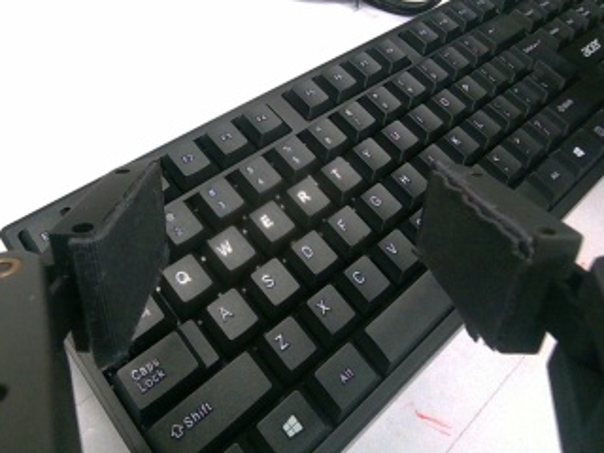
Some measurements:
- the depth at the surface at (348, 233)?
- 6.2 in
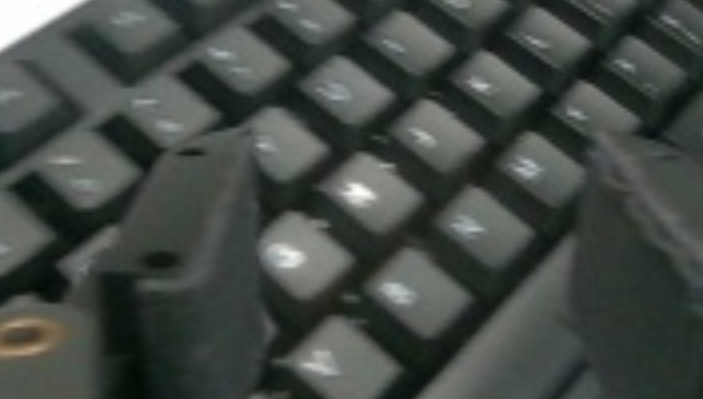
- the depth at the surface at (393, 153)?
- 6.5 in
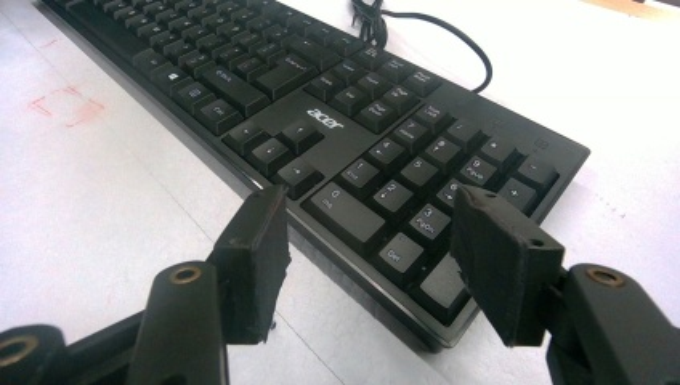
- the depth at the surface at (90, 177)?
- 7.2 in
